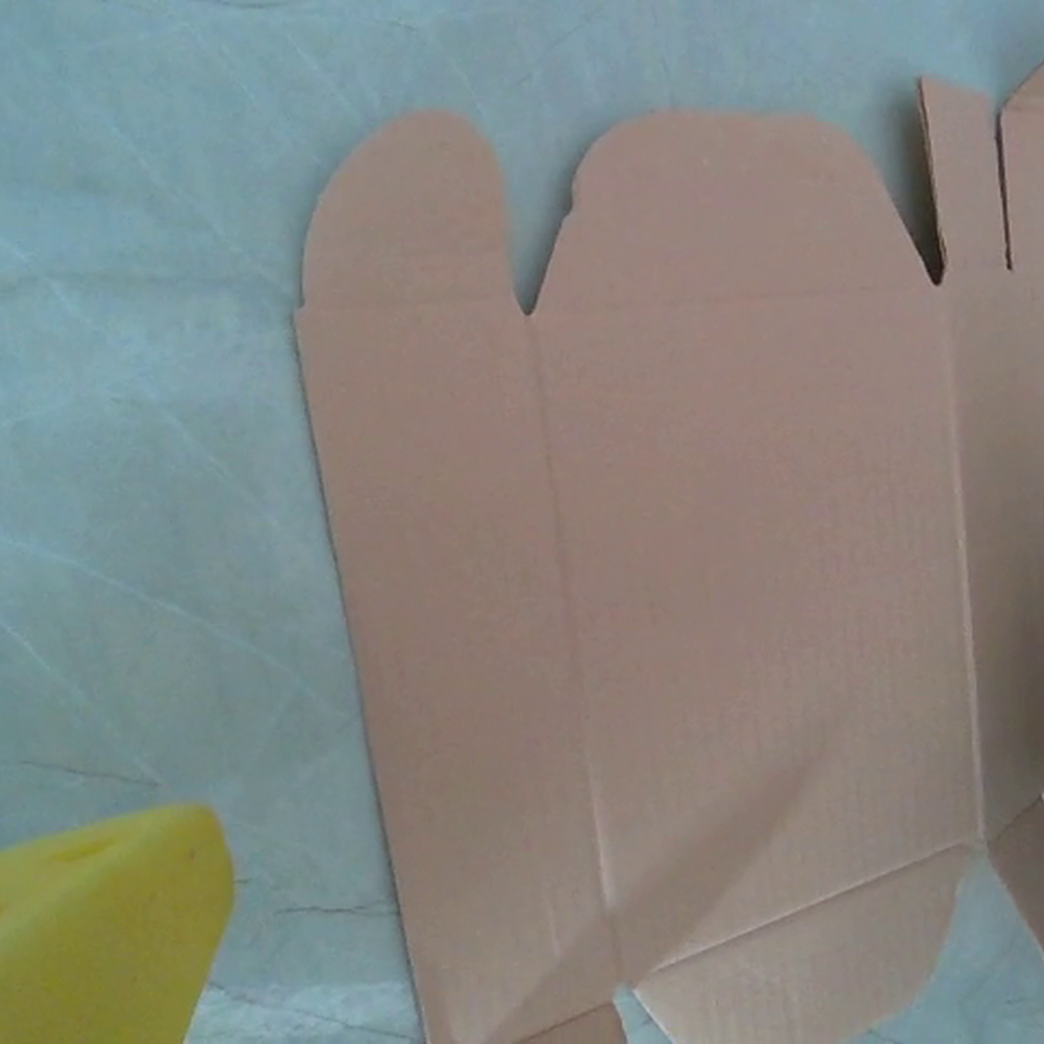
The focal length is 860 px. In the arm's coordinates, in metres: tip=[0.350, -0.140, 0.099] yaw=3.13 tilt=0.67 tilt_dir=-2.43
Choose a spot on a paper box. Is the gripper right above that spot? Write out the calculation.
Paper box: pixel (749, 610)
Spot straight below the gripper: (436, 701)
Error right in the picture ≈ 0.071 m
Error up in the picture ≈ 0.013 m
Picture right, in the arm's axes = (cos(yaw), sin(yaw)) = (cos(3.13), sin(3.13)) = (-1.000, 0.012)
Picture up, in the arm's axes = (-sin(yaw), cos(yaw)) = (-0.012, -1.000)
Move = error right * picture right + error up * picture up = 0.071 * (-1.000, 0.012) + 0.013 * (-0.012, -1.000) = (-0.071, -0.012) m
New position = tip + move = (0.350, -0.140) + (-0.071, -0.012) = (0.279, -0.152) m
Distance to move = sqrt((-0.071)^2 + (-0.012)^2) = 0.072 m
Lined up (within 0.02 m)? 0.072 >= 0.02, so no
